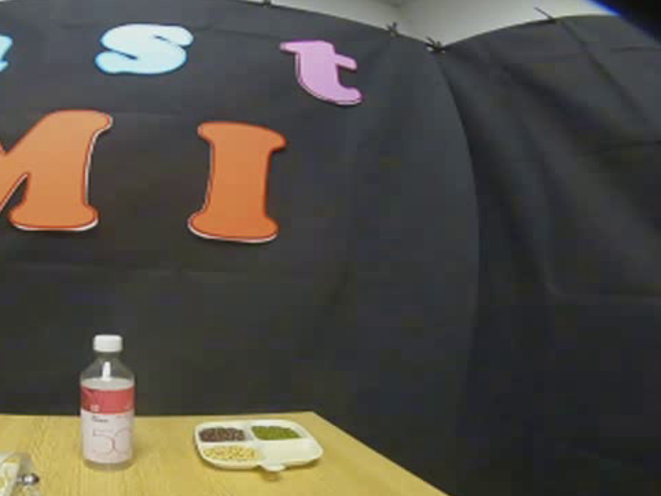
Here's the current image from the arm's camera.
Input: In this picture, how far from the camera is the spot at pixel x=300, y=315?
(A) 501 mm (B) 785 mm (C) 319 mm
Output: (B) 785 mm
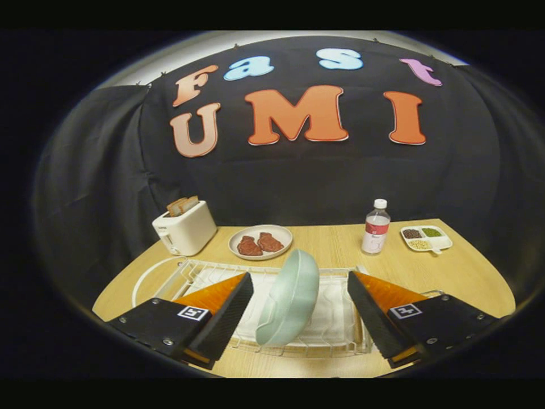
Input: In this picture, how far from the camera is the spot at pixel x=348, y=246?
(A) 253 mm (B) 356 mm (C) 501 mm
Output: (C) 501 mm
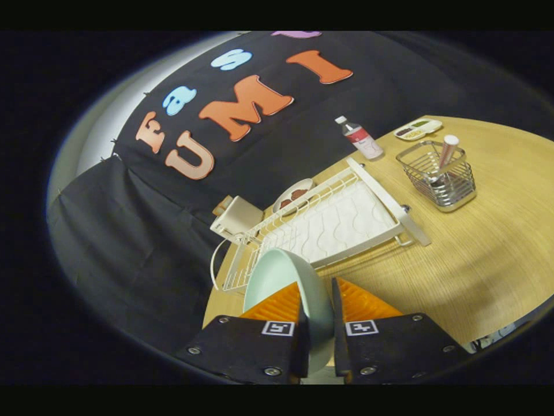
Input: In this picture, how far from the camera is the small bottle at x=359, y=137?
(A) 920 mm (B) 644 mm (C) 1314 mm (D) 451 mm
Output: (D) 451 mm
